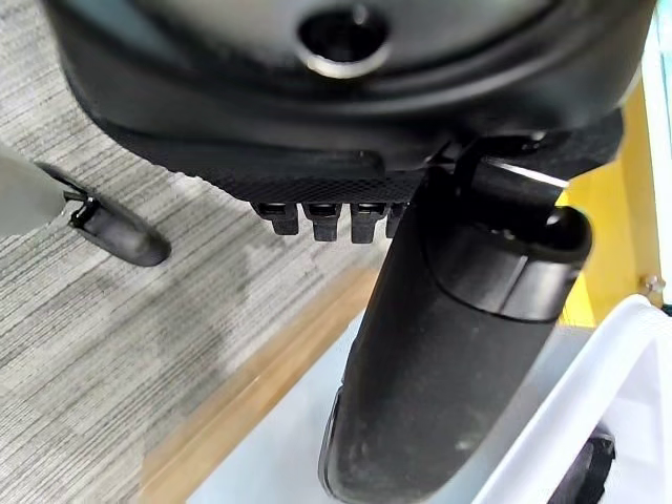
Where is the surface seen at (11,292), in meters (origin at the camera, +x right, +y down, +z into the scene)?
(-0.486, 0.037, 0.445)

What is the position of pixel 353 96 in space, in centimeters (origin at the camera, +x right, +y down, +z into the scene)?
(0.0, -2.8, 5.2)

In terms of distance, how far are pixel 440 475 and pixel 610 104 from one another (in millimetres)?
79

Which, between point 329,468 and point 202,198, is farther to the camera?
point 202,198

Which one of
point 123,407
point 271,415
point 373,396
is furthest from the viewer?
point 123,407

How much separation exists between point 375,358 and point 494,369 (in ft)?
0.08

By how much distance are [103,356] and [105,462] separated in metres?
0.17

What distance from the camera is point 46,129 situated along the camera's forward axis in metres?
0.44

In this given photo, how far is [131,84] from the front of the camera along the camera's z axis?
0.178 ft

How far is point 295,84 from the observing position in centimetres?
5.2

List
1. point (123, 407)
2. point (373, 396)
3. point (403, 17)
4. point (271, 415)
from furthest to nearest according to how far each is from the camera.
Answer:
point (123, 407), point (271, 415), point (373, 396), point (403, 17)

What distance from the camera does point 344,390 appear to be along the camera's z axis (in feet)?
0.26

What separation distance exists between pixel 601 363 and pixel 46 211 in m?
0.51

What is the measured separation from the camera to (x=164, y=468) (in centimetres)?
48.9

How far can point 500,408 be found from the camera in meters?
0.07

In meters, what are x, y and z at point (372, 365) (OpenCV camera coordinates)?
(0.004, 0.022, 0.070)

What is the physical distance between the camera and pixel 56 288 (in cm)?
46.7

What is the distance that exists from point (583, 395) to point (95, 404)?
634 mm

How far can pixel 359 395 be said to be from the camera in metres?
0.07

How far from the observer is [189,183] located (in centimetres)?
51.8

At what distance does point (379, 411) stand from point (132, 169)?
56.9 centimetres

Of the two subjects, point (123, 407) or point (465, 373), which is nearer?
point (465, 373)
